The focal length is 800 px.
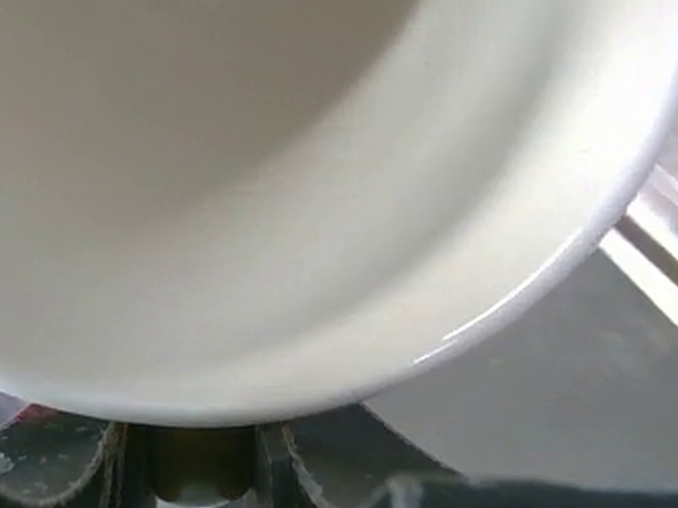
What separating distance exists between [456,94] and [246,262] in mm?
37

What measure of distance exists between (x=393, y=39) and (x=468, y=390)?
14.12 inches

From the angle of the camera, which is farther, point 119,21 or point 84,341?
point 119,21

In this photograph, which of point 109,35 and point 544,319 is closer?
point 109,35

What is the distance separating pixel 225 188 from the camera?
11.5 centimetres

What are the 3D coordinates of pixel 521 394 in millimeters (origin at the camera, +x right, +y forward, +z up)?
(93, 436, -72)

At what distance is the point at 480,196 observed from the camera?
9.9 centimetres

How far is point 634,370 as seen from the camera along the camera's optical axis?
15.80 inches

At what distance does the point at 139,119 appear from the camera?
119mm

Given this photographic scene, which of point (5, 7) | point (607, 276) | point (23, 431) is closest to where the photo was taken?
point (23, 431)

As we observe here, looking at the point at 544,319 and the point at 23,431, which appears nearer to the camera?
the point at 23,431

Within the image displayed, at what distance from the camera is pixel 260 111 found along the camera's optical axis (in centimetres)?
12.4

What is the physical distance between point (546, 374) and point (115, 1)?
350 mm

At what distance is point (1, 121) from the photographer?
4.13 inches

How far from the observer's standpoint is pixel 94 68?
12.0cm

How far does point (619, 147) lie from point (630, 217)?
356 millimetres

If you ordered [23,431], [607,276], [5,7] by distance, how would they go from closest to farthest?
[23,431] < [5,7] < [607,276]

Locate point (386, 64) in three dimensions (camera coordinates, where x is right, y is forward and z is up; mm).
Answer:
(7, 121, 29)

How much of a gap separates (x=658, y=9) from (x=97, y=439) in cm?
7.5

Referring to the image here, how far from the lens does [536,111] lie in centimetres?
10.0

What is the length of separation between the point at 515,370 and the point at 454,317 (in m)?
0.367

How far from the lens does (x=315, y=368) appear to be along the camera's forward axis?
0.087 m

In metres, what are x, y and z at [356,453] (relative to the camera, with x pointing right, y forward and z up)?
(0.001, 0.083, -0.020)
